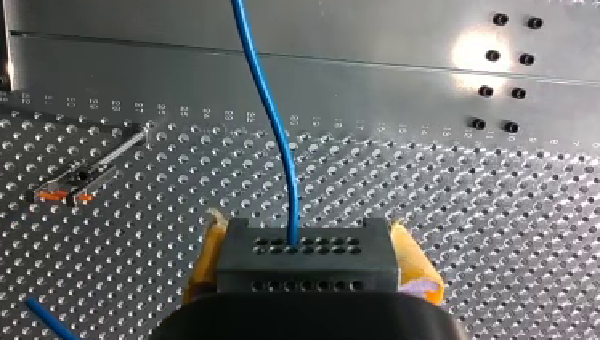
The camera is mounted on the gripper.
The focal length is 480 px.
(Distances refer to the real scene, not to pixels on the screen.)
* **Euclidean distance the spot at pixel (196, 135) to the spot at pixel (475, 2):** 10.6 in.
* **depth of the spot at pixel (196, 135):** 17.4 in.
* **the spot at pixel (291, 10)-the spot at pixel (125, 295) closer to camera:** The spot at pixel (291, 10).
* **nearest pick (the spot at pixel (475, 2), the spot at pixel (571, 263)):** The spot at pixel (475, 2).
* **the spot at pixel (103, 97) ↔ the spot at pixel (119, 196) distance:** 3.8 in.
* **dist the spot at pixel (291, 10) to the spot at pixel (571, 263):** 14.6 in.
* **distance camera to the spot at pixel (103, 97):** 17.0 in.
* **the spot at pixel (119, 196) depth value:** 18.2 in.
